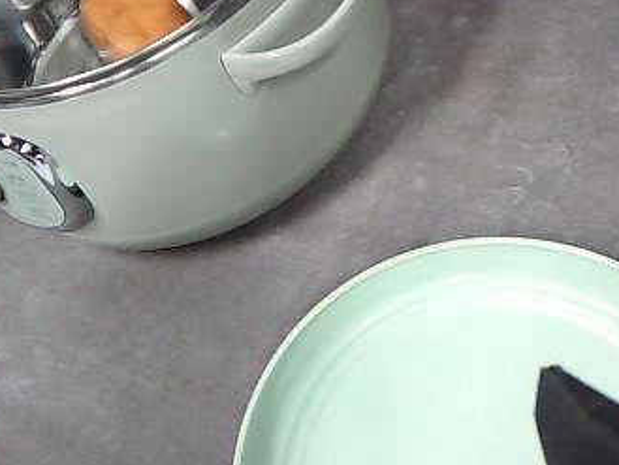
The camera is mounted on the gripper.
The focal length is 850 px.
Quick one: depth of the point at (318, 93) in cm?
Depth: 38.9 centimeters.
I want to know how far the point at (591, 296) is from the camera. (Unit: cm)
Somewhere near 35.7 centimeters.
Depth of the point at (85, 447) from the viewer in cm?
Its depth is about 40.9 centimeters.
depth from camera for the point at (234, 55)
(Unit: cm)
Roughly 35.1 centimeters from the viewpoint.
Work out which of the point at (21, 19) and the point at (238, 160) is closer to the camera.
The point at (238, 160) sits closer.
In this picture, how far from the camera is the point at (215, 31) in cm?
The point at (215, 31) sits about 34.7 centimeters away.
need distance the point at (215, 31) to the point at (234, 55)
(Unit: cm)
approx 1.3 centimeters
